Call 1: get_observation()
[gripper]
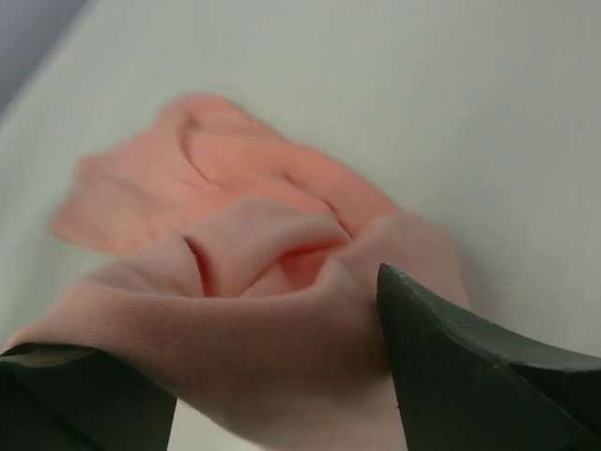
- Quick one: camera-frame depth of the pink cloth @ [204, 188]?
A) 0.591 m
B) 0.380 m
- B
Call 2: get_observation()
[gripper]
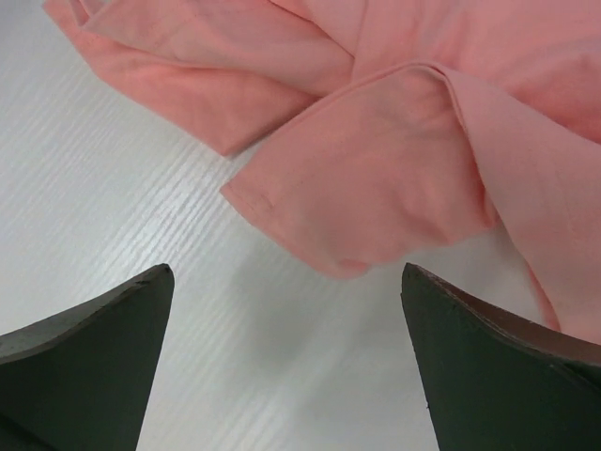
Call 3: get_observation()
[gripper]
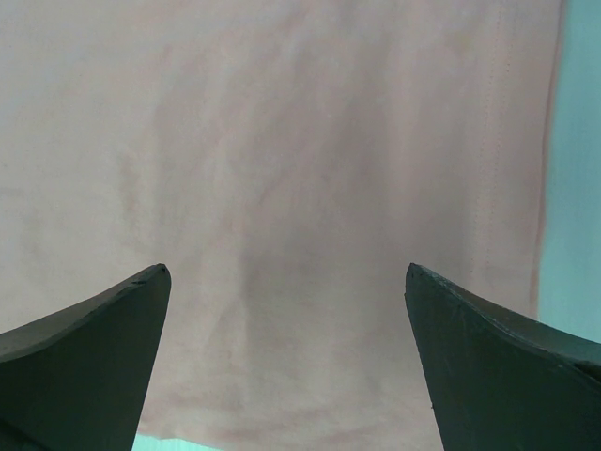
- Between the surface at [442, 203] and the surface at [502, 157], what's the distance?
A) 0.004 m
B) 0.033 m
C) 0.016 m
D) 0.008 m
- B
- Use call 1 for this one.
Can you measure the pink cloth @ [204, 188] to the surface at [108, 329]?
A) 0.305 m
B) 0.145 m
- A
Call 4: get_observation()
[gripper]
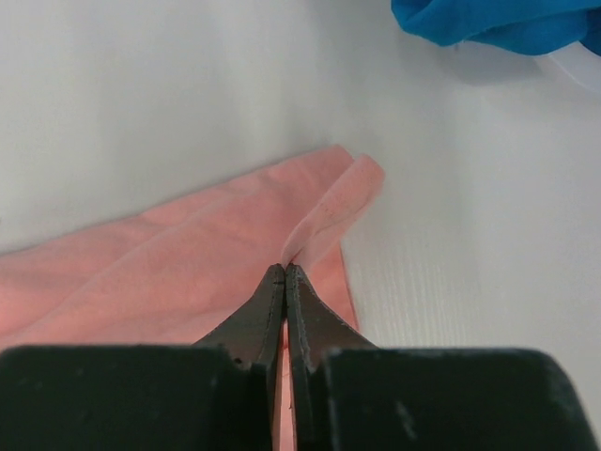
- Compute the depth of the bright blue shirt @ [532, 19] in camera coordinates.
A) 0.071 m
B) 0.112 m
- B
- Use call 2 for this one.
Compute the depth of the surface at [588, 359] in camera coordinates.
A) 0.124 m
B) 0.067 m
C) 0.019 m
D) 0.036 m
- B
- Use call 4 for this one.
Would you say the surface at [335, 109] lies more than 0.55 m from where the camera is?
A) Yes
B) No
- B
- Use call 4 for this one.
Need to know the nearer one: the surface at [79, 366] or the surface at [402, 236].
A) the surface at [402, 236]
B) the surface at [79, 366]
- B
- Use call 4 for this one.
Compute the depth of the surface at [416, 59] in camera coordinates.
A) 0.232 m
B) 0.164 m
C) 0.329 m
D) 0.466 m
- A
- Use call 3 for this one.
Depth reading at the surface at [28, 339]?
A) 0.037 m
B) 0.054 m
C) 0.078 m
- C
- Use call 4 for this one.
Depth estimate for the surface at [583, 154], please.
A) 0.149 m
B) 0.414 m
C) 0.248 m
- C
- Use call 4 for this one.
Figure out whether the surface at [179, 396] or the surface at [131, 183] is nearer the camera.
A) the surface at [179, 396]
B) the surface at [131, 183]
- A
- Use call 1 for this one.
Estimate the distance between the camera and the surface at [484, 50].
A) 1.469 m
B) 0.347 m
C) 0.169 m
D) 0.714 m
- B
